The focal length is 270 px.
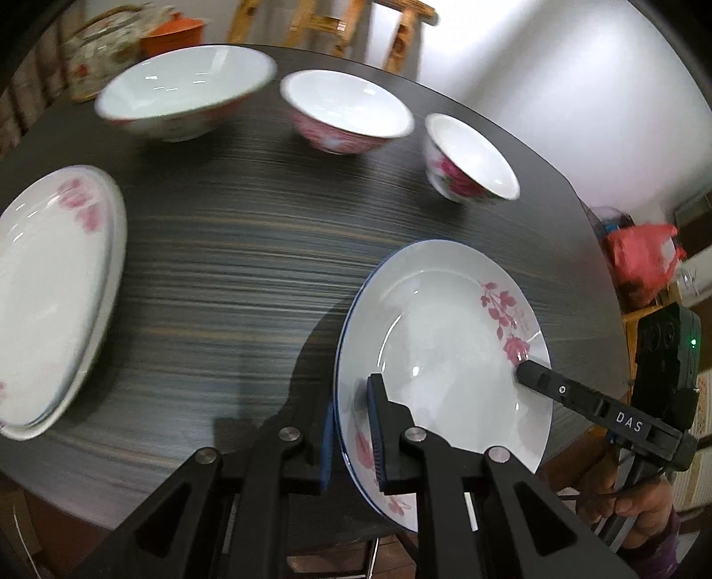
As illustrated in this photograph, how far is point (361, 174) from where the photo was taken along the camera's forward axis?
0.231 metres

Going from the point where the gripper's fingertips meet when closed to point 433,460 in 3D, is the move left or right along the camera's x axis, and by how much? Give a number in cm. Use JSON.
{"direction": "right", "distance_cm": 2.2}

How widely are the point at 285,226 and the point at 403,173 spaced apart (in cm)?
14.4

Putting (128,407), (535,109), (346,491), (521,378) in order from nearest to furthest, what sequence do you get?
(128,407)
(346,491)
(521,378)
(535,109)

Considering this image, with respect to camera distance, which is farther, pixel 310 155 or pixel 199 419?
pixel 310 155

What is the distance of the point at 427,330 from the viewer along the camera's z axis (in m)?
0.164

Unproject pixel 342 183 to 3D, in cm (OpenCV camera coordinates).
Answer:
(-0.8, -10.7, 22.0)

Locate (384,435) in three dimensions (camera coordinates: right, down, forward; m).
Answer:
(0.010, 0.040, 0.079)

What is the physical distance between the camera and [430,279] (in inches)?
6.52

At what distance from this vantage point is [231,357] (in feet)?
0.486

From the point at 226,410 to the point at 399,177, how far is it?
0.250 metres

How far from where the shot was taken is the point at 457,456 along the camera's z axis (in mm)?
69

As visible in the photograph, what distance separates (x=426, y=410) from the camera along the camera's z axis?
0.150 meters

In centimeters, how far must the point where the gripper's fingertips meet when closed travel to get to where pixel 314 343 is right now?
4.7

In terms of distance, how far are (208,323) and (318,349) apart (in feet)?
0.233

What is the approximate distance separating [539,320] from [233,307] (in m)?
0.311

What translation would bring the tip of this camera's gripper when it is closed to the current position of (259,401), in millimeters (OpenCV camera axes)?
(-54, 20, 15)

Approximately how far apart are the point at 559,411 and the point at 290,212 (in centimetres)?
35.4

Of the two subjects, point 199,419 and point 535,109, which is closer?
point 199,419

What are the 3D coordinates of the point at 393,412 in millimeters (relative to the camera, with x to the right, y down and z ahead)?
(15, 37, 91)

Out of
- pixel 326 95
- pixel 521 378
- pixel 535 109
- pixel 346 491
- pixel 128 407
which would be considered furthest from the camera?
pixel 535 109

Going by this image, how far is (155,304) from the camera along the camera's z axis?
13.9cm

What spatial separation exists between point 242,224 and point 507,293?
0.644 feet

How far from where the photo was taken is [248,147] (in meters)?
0.200

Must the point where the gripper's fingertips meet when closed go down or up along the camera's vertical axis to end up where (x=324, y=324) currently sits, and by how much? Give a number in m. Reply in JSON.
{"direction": "up", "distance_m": 0.024}

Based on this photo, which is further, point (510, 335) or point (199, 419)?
point (510, 335)

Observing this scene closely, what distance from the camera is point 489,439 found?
0.155 metres
